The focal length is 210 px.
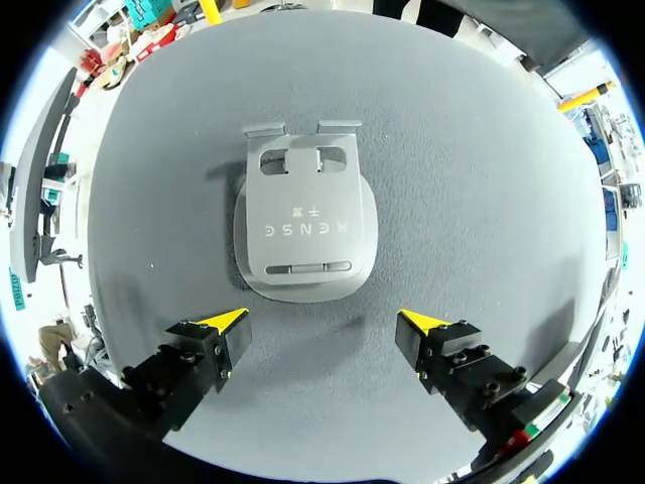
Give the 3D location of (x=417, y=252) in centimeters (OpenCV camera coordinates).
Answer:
(5.9, 1.0, 12.5)

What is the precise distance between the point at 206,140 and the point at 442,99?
0.184m

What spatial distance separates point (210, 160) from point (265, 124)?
0.176ft

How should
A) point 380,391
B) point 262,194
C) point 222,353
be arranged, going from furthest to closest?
point 380,391 → point 262,194 → point 222,353

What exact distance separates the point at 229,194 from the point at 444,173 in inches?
5.63

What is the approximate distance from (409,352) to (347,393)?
0.074 metres

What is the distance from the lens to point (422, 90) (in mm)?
127

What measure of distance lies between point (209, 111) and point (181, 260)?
0.105 m

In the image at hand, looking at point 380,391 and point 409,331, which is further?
point 380,391

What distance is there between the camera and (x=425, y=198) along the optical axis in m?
0.126

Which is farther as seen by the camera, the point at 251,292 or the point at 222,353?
the point at 251,292

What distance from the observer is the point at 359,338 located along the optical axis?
0.122 m

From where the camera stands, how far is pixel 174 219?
0.114 metres

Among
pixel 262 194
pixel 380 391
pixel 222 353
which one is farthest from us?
pixel 380 391

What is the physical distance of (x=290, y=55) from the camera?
0.394ft

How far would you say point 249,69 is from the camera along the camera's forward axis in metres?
0.118

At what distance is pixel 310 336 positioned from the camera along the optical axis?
120 millimetres

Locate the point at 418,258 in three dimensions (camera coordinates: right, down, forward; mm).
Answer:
(60, 14, 125)

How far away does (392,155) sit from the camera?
0.125 metres

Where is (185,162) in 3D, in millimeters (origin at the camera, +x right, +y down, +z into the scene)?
(-93, -50, 115)

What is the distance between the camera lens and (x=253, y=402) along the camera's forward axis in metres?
0.117

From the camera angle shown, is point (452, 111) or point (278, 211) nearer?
point (278, 211)
